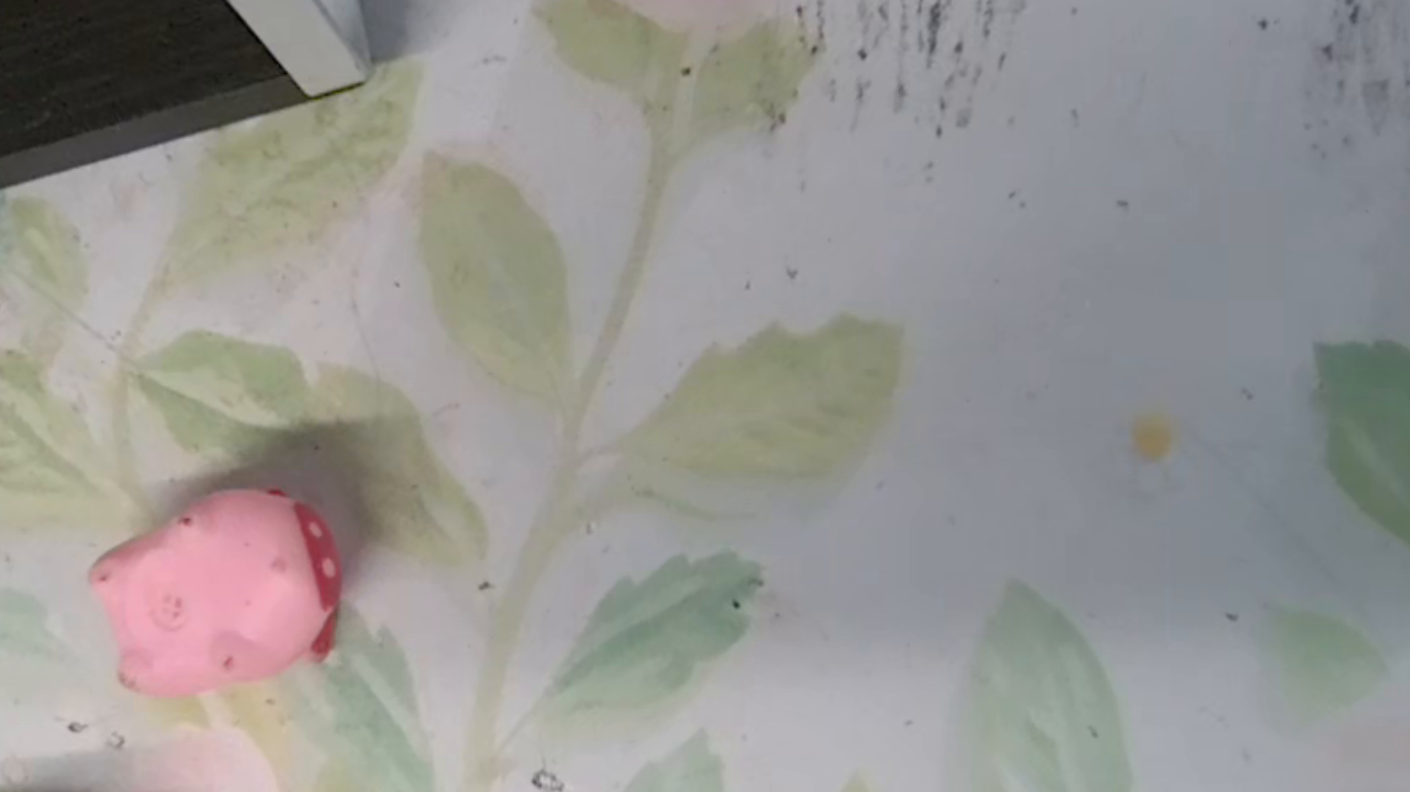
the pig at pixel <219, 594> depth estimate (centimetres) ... 20
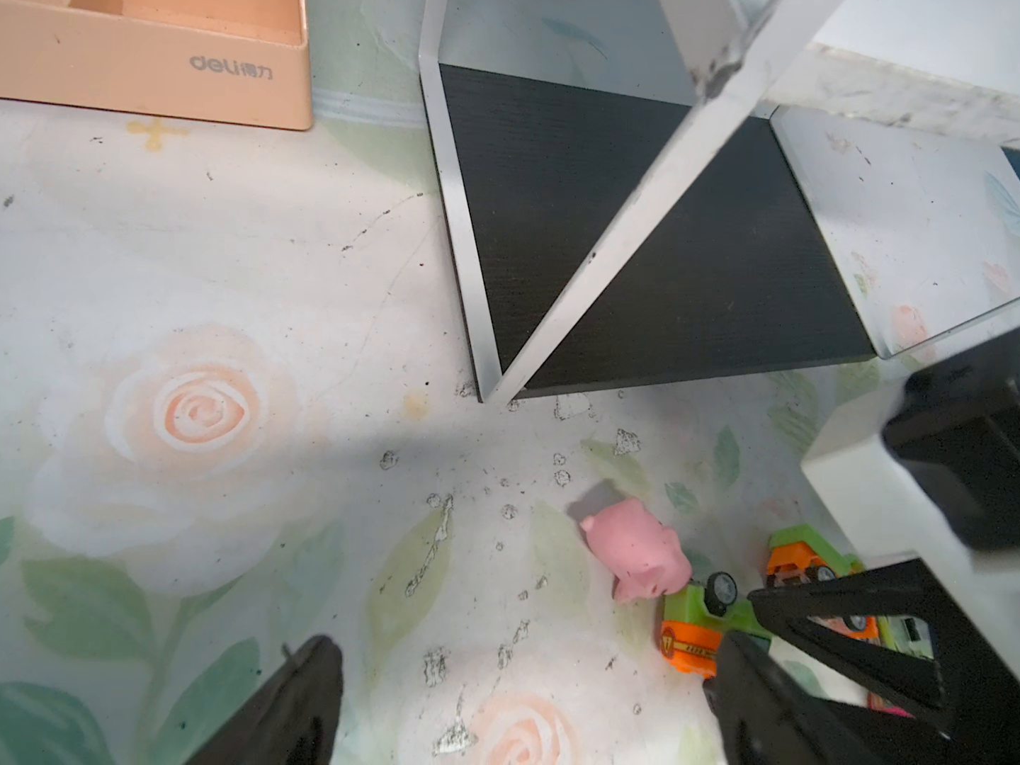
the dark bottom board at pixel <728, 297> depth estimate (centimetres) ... 29
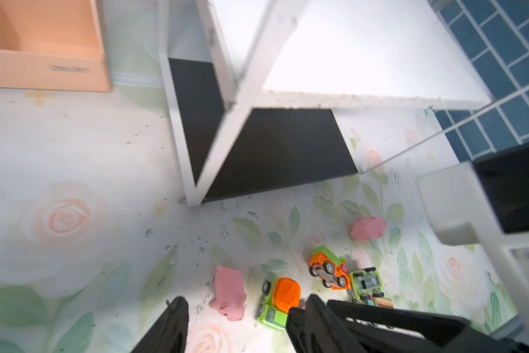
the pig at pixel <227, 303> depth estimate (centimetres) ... 19
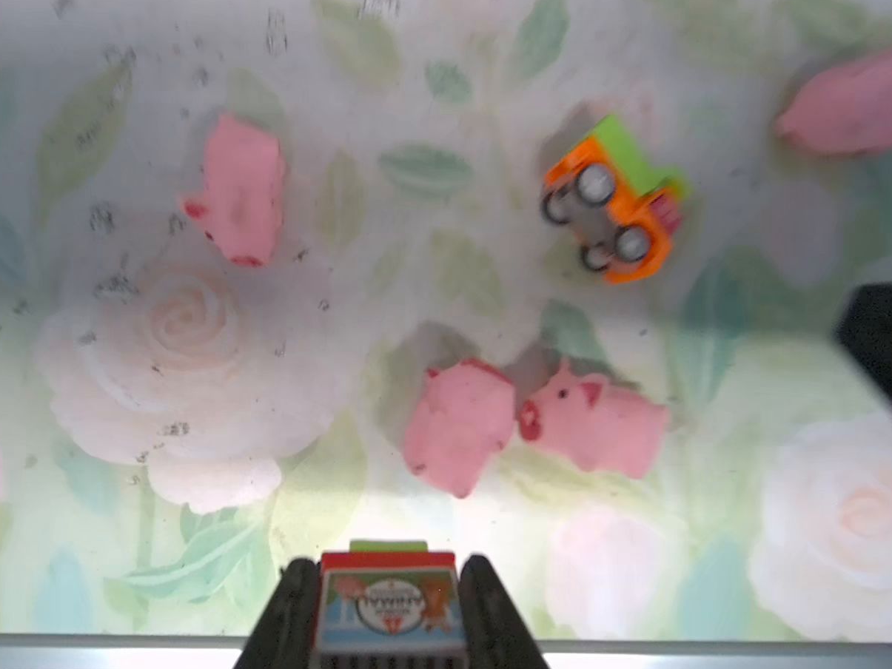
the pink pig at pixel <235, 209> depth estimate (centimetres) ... 16
